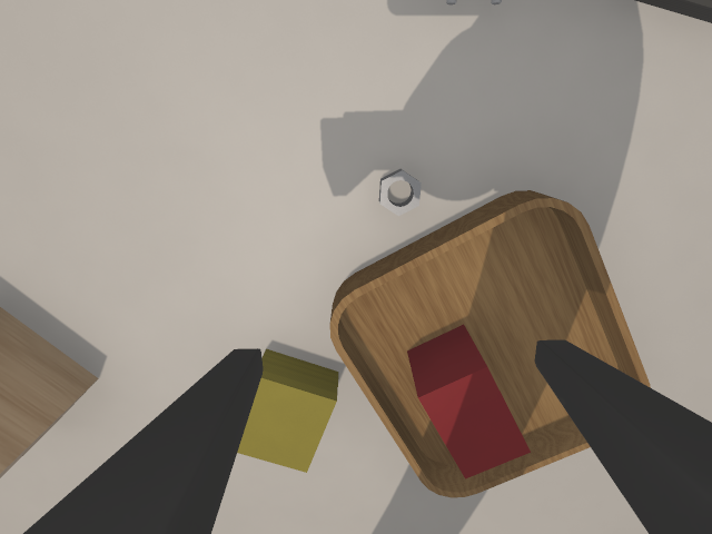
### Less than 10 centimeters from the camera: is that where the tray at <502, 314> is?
No.

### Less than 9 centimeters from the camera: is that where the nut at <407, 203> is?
No.

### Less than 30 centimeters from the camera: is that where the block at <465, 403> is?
Yes.

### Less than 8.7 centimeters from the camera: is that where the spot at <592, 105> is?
No.

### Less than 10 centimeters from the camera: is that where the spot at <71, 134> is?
No.

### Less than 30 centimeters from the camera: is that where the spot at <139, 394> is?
Yes.

